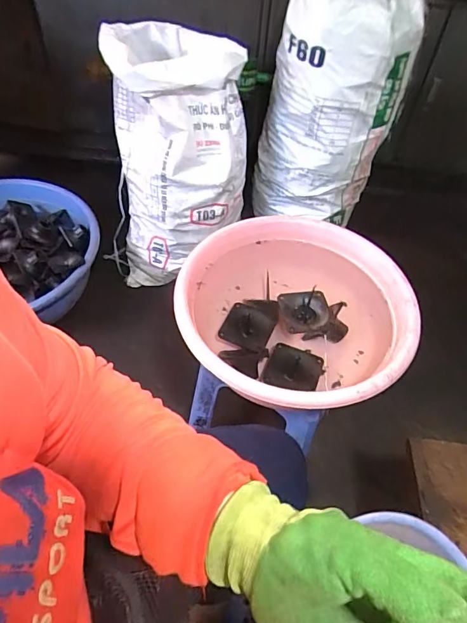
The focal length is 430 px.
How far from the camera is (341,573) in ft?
0.68

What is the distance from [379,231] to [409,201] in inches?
7.66

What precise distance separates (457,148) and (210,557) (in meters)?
2.01

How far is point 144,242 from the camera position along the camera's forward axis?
57.41 inches

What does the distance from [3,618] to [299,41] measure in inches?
54.35

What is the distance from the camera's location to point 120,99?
1.27 meters

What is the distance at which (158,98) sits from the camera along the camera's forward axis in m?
1.16

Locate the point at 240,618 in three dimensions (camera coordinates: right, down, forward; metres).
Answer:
(0.011, 0.499, 0.699)

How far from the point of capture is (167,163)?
4.084 ft

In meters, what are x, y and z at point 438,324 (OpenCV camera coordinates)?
(0.986, 0.063, 2.071)

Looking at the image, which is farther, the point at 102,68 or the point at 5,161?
the point at 5,161

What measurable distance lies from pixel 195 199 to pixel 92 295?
51.8 cm

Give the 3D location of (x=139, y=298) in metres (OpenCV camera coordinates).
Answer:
(-0.323, -0.045, 1.470)

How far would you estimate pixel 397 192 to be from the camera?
201.8 centimetres

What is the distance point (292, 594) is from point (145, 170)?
124.6 cm

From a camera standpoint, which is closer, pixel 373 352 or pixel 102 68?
pixel 373 352

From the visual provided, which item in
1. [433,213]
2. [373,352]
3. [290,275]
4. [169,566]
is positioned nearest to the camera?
[169,566]

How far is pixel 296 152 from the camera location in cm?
139.9

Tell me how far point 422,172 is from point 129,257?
1348mm

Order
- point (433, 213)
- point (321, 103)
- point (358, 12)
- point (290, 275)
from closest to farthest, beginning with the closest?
1. point (290, 275)
2. point (358, 12)
3. point (321, 103)
4. point (433, 213)

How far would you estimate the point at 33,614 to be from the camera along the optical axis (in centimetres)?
18.8

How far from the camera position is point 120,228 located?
1539 millimetres

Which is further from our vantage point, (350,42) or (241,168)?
(241,168)
